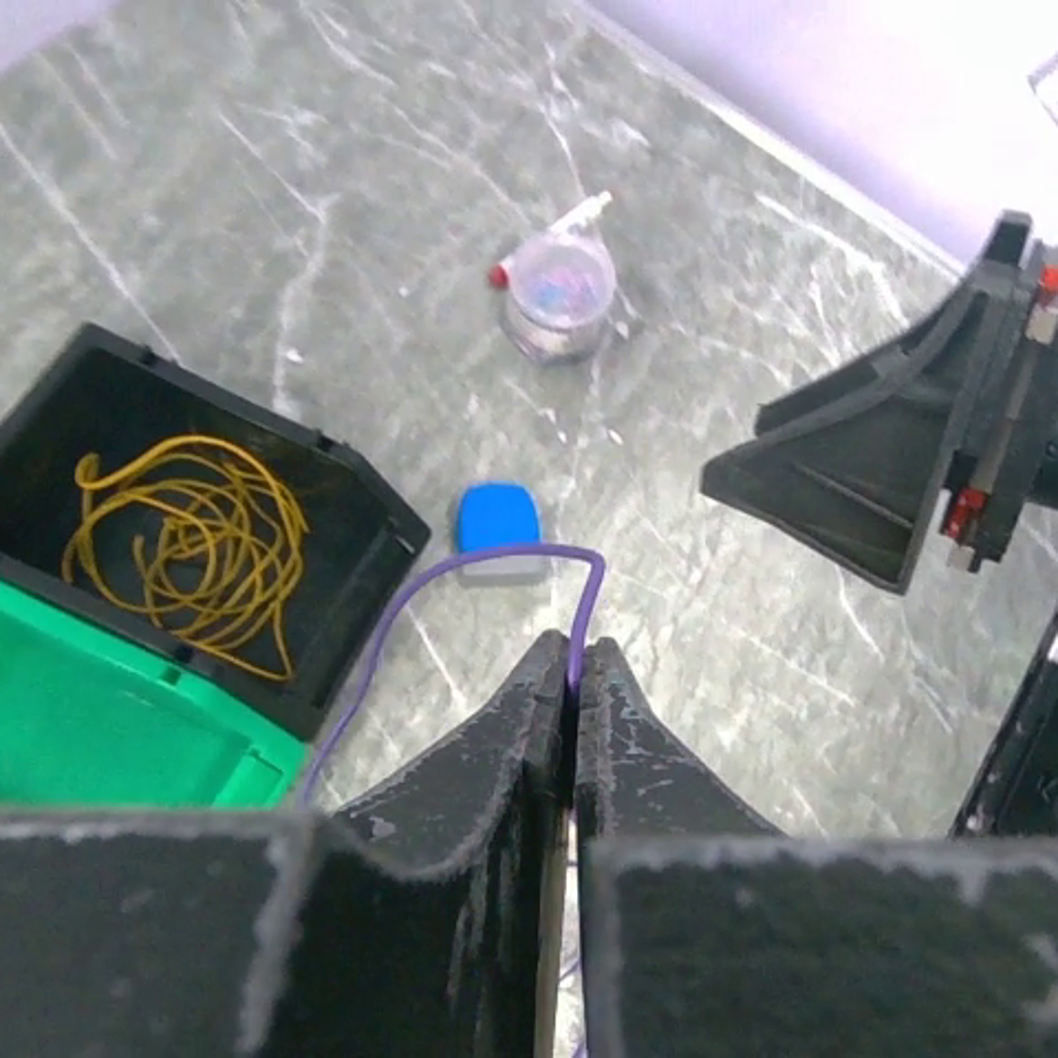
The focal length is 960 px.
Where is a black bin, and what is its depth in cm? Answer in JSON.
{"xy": [111, 402], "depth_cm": 45.3}
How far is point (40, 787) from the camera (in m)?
0.43
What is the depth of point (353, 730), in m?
0.47
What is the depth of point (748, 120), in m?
0.69
